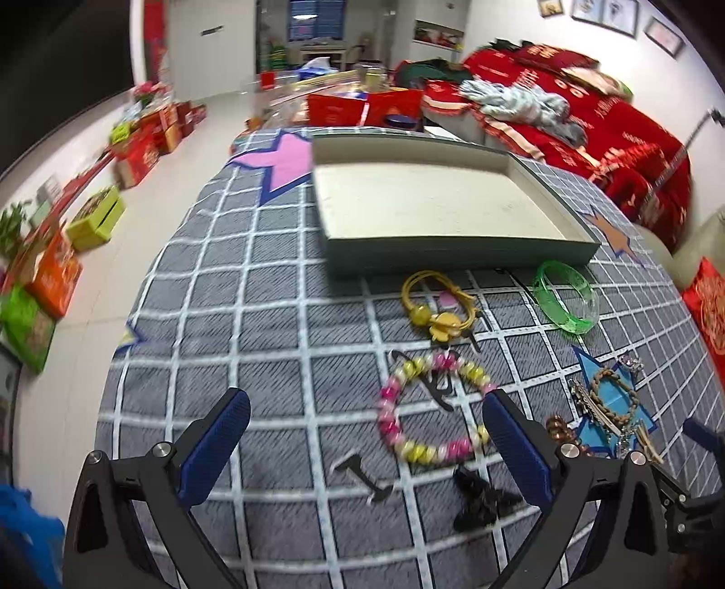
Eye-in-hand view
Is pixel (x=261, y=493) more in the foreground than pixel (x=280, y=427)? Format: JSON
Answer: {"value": true}
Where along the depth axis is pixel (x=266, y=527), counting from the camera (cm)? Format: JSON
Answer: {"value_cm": 10.3}
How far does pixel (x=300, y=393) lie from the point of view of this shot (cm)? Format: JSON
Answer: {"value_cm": 15.2}
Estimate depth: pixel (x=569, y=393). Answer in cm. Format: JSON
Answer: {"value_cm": 17.0}
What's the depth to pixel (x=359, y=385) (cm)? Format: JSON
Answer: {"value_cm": 16.0}
